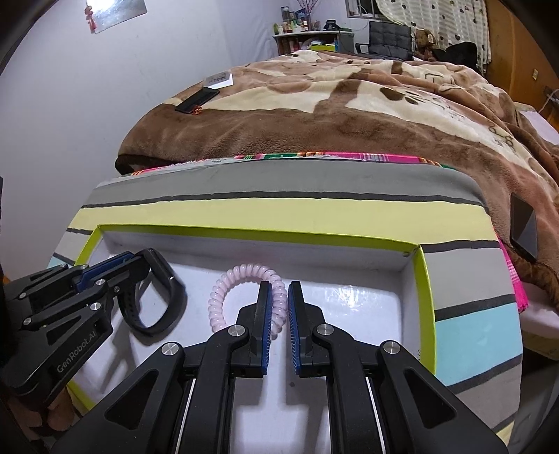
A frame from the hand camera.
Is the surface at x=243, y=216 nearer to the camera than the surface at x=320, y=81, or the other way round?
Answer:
The closer one is the surface at x=243, y=216.
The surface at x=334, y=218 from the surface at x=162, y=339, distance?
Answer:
roughly 15.5 cm
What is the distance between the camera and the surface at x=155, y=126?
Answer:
52.5 cm, roughly.
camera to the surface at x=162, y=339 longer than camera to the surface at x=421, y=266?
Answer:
yes
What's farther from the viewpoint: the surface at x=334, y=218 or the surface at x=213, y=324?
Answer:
That's the surface at x=334, y=218.
